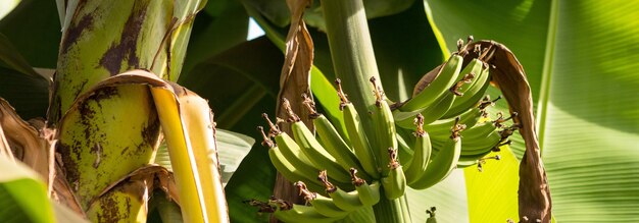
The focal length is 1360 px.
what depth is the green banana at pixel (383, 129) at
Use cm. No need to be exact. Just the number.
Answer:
199
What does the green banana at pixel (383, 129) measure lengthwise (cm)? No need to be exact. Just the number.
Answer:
14
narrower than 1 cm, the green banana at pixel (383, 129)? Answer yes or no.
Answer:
no
